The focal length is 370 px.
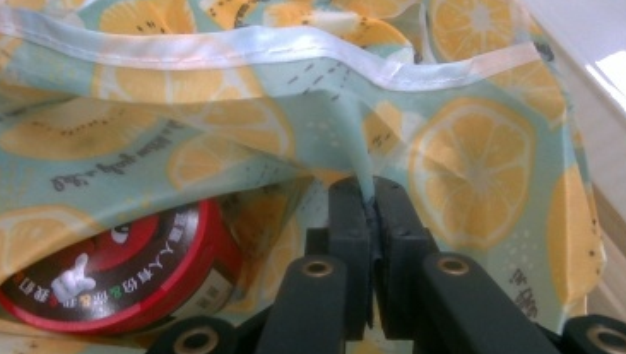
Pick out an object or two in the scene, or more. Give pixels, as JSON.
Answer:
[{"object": "red round tin", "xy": [122, 276]}]

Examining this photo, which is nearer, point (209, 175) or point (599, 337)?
point (599, 337)

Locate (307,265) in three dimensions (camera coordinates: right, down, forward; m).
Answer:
(-0.001, 0.016, 0.068)

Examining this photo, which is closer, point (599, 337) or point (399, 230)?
point (599, 337)

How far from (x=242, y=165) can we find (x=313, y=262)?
0.150 feet

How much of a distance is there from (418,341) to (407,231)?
0.021 meters

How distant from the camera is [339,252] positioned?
74 millimetres

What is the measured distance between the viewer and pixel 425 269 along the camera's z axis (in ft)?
0.221

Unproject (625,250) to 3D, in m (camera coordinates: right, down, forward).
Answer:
(0.162, 0.038, 0.184)

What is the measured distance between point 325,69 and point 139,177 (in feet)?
0.178

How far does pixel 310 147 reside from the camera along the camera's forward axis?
97 mm

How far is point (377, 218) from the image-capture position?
0.086m

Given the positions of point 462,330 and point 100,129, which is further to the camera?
point 100,129

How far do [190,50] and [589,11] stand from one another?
0.261 m

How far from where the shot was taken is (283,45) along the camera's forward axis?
8.9 centimetres

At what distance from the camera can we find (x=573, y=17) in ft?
0.750

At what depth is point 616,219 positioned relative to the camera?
189mm

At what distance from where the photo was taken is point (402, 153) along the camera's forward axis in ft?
0.358
